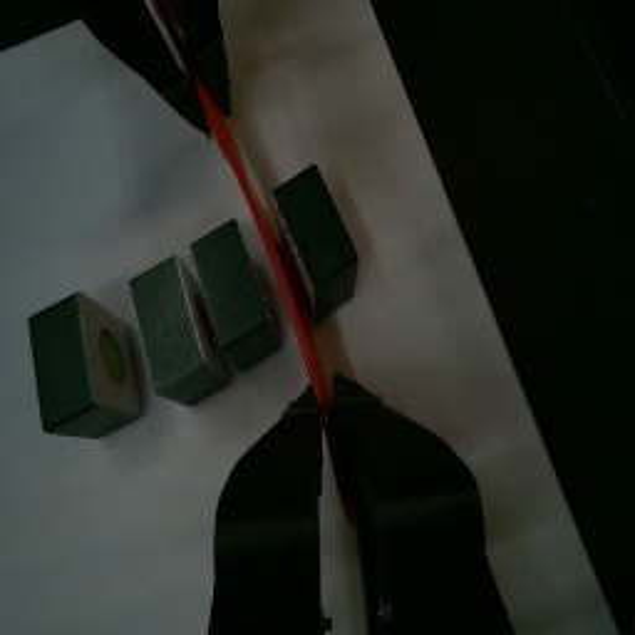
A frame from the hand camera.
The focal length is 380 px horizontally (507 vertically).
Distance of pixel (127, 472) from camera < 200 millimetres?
Yes
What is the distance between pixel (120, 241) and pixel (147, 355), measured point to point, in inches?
2.6 inches
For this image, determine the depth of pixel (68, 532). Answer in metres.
0.142 metres
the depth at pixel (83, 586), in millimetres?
137 millimetres
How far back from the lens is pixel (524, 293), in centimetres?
15.0 centimetres
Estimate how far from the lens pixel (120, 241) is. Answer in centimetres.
17.2 centimetres
